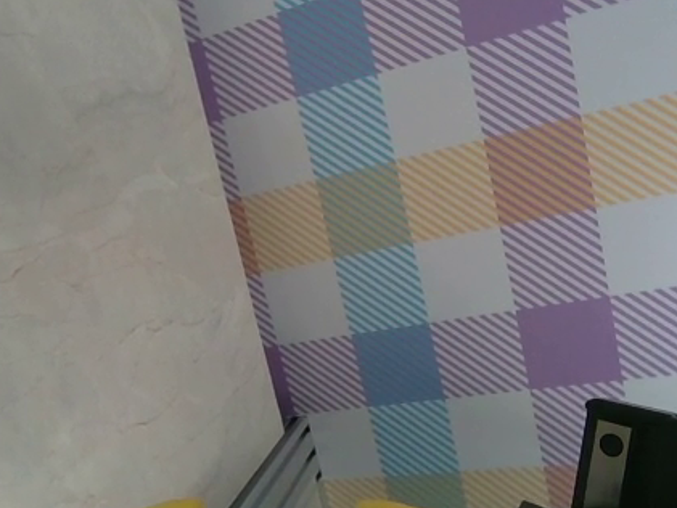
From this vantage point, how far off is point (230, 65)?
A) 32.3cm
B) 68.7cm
B)
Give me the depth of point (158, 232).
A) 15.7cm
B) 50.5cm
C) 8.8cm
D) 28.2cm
B)
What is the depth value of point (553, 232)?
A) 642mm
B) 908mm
A)
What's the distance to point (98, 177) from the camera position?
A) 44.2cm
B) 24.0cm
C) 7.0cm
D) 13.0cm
A)
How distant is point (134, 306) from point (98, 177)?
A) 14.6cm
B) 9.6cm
B)
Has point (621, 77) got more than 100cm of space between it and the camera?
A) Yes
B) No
B)
